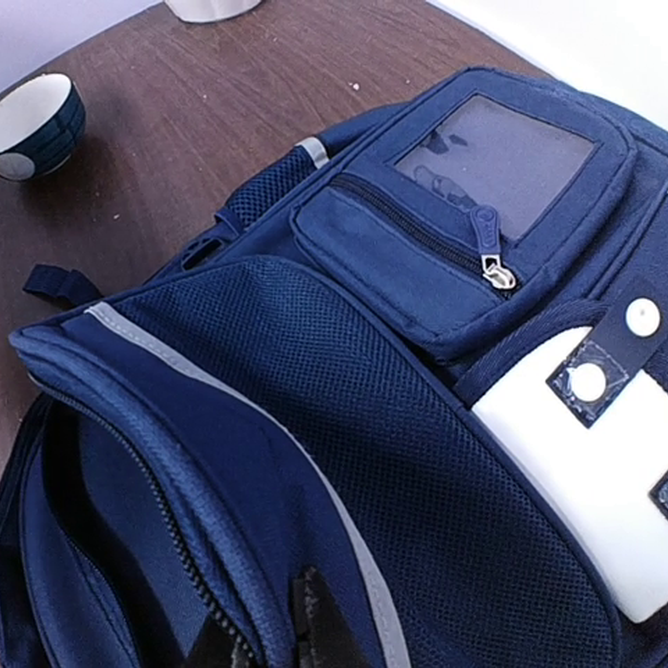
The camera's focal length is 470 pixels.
Tell me the distance from the camera to the smooth white patches at pixel [574, 487]. Reply in plain English.
Looks like 12.5 cm.
Estimate how far the smooth white patches at pixel [574, 487] sits to the left or right of the gripper tips. Reply in plain English.
My estimate is 9.7 cm to the right.
